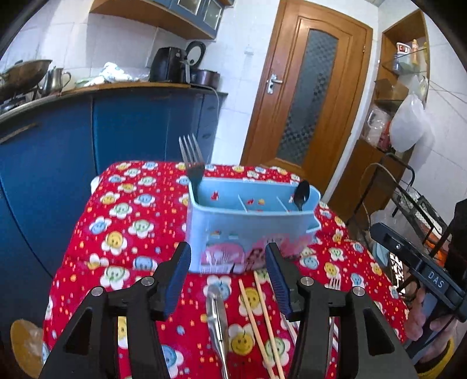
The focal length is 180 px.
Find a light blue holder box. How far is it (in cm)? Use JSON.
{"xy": [235, 216], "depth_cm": 17.6}
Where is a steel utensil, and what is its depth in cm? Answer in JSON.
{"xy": [218, 325], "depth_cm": 16.2}
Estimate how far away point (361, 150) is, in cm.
106.8
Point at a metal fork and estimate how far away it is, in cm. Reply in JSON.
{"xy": [192, 165], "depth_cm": 18.7}
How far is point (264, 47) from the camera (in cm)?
109.6
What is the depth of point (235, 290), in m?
0.208
